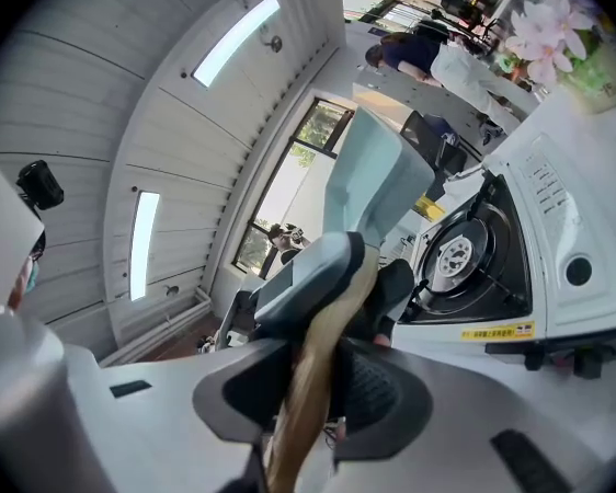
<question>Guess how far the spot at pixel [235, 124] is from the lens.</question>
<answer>1.94 metres</answer>
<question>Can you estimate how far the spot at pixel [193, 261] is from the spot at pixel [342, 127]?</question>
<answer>3.51 metres</answer>
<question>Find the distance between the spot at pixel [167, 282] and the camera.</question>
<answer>2.15 metres</answer>
